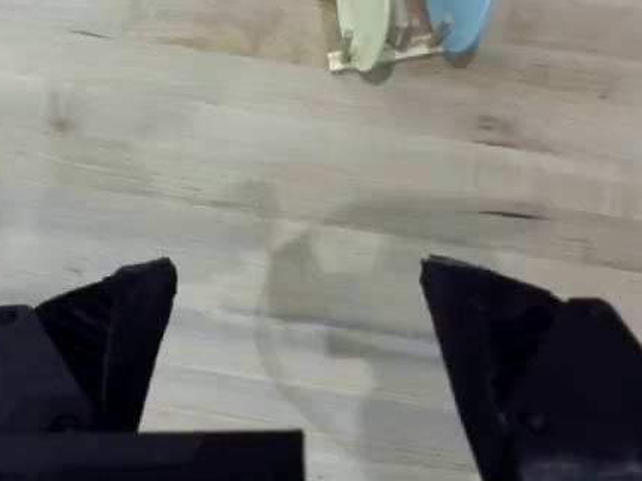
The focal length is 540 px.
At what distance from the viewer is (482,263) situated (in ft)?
1.599

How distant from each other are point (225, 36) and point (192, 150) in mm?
105

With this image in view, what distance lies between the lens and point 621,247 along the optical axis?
490 mm

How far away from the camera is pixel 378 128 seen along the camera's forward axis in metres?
0.481

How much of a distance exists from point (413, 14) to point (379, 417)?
0.358 meters

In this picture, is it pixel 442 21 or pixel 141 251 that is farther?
pixel 141 251

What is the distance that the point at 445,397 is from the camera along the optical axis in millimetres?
488

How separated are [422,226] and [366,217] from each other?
5.0 centimetres

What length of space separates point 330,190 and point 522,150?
0.564 feet

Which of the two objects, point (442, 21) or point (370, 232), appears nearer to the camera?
point (442, 21)

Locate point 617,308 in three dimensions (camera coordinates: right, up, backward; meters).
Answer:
(0.259, -0.059, -0.491)

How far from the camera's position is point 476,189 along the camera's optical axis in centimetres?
48.5

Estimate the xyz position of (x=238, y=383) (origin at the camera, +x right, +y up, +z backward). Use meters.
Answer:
(-0.074, -0.128, -0.482)

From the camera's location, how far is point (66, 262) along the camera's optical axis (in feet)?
1.560

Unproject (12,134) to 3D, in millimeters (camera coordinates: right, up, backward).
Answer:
(-276, 95, -472)

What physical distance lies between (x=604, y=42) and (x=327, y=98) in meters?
0.247

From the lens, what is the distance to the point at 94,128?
47.4 cm

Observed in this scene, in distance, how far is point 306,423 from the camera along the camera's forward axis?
48.5cm

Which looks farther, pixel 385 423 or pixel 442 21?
pixel 385 423

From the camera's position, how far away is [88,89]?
1.551 feet

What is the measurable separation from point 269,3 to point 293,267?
0.235m
